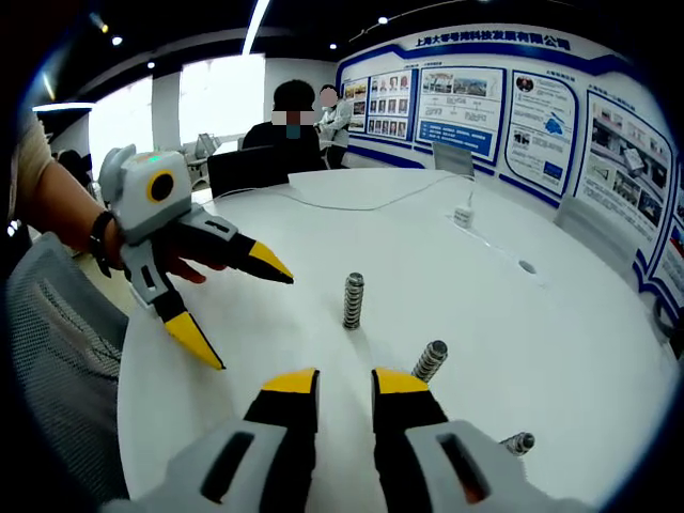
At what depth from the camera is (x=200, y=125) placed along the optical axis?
3002mm

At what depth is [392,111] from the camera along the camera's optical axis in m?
2.665

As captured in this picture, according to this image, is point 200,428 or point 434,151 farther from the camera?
point 434,151

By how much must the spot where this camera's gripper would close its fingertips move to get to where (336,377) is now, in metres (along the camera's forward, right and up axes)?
(0.036, -0.012, -0.027)

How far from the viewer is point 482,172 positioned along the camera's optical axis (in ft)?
6.014

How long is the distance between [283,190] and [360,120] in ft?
12.318

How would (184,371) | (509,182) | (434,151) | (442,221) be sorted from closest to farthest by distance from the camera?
(184,371)
(442,221)
(434,151)
(509,182)

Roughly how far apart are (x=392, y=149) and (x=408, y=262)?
3.209m

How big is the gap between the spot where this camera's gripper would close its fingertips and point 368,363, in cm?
5.4

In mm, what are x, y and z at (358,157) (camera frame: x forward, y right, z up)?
(3813, 228, 1965)

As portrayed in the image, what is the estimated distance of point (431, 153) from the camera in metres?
2.362

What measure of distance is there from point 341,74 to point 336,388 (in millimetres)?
5198

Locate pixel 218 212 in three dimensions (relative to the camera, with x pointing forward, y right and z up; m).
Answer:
(0.431, -0.281, 0.116)

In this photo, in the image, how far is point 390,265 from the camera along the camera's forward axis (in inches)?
11.56

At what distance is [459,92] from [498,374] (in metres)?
2.670

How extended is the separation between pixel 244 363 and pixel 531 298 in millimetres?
366

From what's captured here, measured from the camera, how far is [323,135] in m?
2.184

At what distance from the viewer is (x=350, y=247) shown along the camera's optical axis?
1.064 ft

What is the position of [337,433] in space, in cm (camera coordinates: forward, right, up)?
(12.3, -0.6, -11.6)

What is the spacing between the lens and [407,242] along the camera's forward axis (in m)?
0.350

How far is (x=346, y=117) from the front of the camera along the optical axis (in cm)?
209.8

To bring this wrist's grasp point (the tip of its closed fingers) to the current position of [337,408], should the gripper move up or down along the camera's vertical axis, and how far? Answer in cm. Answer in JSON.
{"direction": "down", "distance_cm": 4.3}

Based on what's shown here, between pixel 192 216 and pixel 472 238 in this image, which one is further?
pixel 472 238

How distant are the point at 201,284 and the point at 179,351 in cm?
10.0

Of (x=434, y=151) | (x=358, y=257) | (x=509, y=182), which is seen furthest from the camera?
(x=509, y=182)

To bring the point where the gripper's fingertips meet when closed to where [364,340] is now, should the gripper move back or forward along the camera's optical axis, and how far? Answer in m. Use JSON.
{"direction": "forward", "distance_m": 0.068}
